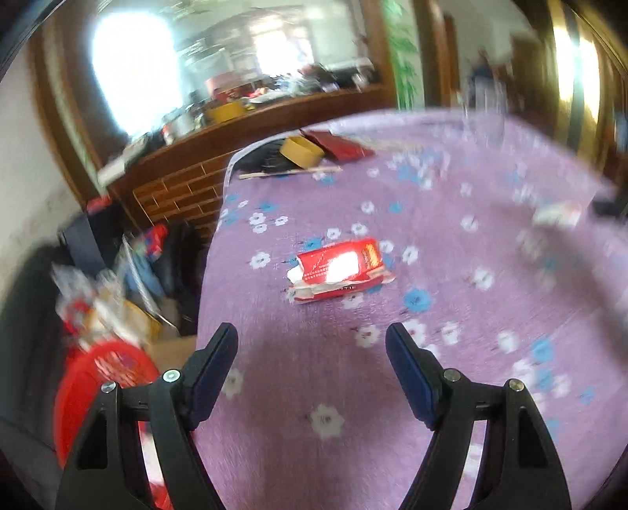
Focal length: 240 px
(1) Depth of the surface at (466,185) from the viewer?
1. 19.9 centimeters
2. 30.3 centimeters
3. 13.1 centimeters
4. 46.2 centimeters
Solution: 2
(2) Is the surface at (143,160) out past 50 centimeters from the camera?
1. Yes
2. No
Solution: 1
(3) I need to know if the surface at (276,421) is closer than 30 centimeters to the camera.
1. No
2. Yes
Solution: 2
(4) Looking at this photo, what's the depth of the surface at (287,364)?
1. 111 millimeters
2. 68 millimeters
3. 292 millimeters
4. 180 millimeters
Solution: 4
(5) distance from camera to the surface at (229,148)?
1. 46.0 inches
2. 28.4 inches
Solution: 2
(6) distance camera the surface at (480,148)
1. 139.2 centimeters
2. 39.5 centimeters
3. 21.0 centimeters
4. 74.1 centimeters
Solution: 2
